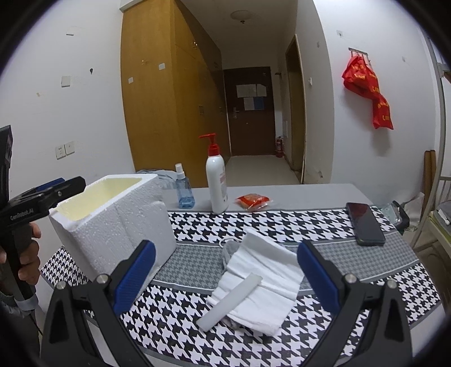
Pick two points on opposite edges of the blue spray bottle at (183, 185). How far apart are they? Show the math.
Physical span ≈ 12.9 cm
Edges: (180, 163), (187, 208)
Apparent span = √((187 − 180)² + (208 − 163)²) = 46 px
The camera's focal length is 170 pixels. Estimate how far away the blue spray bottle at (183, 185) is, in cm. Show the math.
Depth = focal length × physical span / apparent span = 170 × 12.9 / 46 = 47.7 cm
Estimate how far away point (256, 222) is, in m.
0.40
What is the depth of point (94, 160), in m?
1.08
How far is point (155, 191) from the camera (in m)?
0.27
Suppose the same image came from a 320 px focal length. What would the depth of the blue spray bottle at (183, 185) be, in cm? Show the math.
Depth = focal length × physical span / apparent span = 320 × 12.9 / 46 = 89.7 cm
